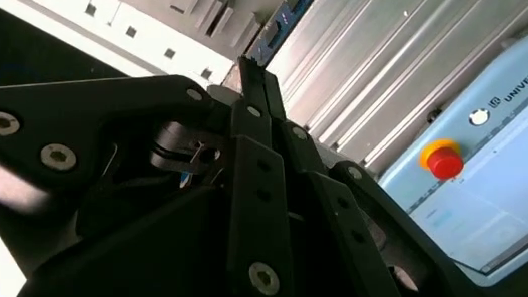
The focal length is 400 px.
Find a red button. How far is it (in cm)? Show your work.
Position in the image: (444, 161)
Edges: (433, 151), (456, 175)
Span in pixels = sqrt((456 - 433)^2 + (175 - 151)^2) = 33 px
True span ≈ 3.0 cm
Depth = focal length * true span / span in pixels = 400 * 3.0 / 33 = 36.4 cm
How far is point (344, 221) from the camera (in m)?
0.090
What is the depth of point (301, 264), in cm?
8.4
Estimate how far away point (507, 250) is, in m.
0.454
